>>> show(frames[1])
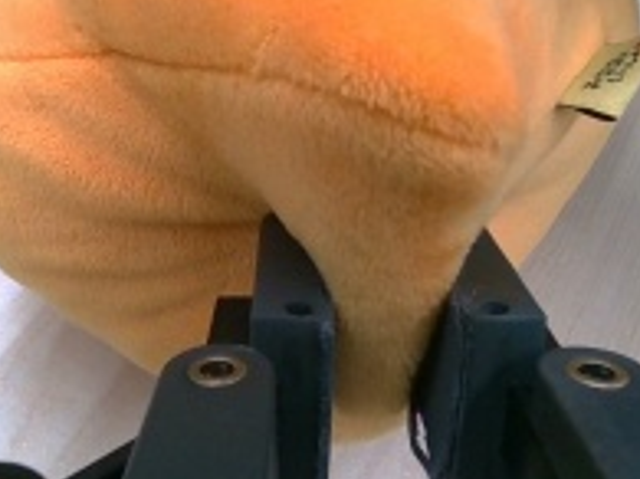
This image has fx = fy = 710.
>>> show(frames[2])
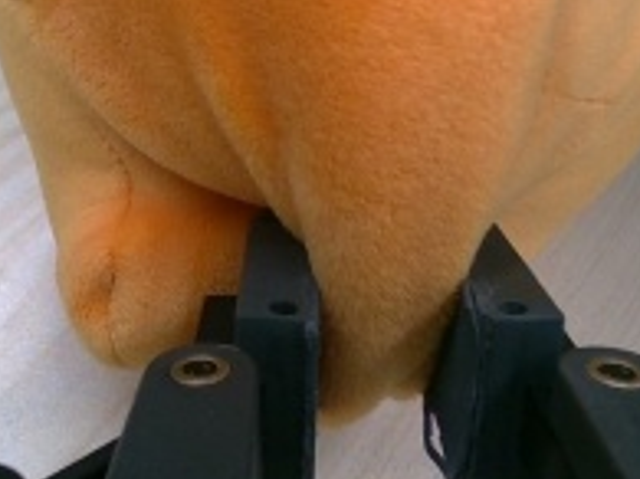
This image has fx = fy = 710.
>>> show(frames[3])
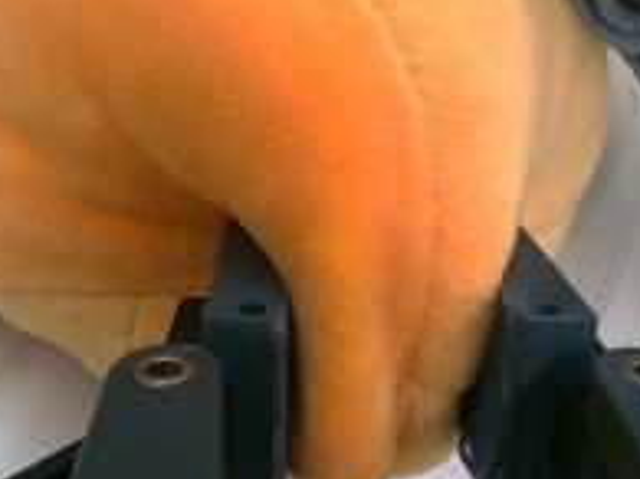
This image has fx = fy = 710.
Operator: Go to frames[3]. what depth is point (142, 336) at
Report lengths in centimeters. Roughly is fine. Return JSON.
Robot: {"answer_cm": 11}
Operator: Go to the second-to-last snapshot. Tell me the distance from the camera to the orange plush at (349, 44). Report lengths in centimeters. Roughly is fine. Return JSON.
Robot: {"answer_cm": 7}
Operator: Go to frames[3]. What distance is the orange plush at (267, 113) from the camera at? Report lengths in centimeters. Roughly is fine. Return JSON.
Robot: {"answer_cm": 7}
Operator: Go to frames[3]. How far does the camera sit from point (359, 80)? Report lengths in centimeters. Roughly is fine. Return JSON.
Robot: {"answer_cm": 7}
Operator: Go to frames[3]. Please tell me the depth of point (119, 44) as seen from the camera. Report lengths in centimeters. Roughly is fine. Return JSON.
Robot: {"answer_cm": 7}
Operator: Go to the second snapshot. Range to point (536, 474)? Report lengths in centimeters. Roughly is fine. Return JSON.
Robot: {"answer_cm": 8}
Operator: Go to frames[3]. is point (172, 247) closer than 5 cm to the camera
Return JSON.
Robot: {"answer": false}
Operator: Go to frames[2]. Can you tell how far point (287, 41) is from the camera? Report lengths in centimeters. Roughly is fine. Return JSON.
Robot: {"answer_cm": 7}
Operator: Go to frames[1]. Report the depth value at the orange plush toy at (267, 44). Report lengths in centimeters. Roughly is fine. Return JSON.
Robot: {"answer_cm": 8}
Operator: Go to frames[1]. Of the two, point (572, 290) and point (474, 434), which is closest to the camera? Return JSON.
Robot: {"answer": "point (474, 434)"}
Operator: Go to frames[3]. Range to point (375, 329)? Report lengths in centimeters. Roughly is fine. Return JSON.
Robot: {"answer_cm": 8}
